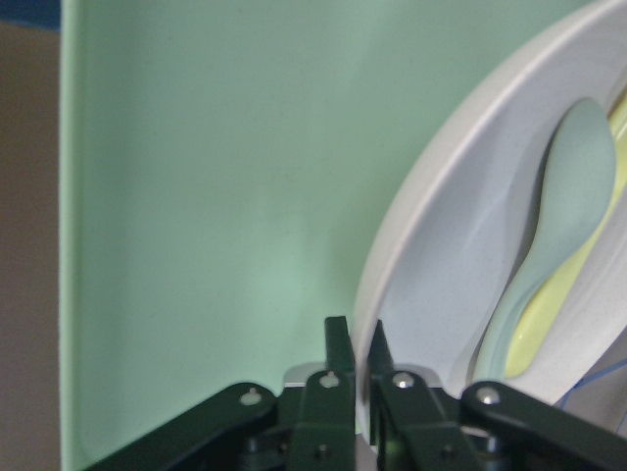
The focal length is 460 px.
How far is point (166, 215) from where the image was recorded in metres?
0.161

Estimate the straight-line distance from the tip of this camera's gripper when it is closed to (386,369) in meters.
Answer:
0.039

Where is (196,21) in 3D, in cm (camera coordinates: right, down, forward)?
(-3.9, -6.7, 14.4)

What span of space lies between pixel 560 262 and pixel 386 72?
0.358 ft

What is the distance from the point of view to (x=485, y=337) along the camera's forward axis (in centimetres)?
21.5

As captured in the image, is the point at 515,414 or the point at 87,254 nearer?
the point at 515,414

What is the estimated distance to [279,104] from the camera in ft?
0.556

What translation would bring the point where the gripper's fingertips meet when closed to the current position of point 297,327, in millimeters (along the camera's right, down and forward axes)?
(-23, 5, 57)

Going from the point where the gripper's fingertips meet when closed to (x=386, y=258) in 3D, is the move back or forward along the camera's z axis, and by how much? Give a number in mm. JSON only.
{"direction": "back", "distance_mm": 34}

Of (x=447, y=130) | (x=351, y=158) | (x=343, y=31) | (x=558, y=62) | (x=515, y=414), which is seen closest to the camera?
(x=515, y=414)

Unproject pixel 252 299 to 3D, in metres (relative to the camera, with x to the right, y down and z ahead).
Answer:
(-0.029, 0.028, 0.195)

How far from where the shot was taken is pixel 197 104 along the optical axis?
0.153 metres

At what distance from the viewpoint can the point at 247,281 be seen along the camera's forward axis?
190 millimetres

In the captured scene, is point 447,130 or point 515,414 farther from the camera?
point 447,130

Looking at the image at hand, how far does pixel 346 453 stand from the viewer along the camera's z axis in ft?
0.261

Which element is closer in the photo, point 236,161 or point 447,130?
point 447,130

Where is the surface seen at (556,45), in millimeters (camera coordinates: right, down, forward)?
(62, -49, 119)

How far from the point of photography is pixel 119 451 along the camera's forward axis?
3.49 inches

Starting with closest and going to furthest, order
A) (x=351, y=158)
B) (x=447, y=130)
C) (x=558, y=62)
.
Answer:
(x=447, y=130) < (x=558, y=62) < (x=351, y=158)

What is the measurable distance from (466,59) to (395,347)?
0.136 meters

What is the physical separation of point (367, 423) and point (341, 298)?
0.312ft

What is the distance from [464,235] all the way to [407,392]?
0.087 metres

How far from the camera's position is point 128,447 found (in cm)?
8.9

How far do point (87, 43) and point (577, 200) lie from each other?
17.4 cm

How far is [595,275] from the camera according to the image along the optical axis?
231 millimetres

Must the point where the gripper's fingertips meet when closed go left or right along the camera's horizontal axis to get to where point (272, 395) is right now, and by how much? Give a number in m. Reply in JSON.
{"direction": "left", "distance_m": 0.023}

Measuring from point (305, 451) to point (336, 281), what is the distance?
0.462 feet
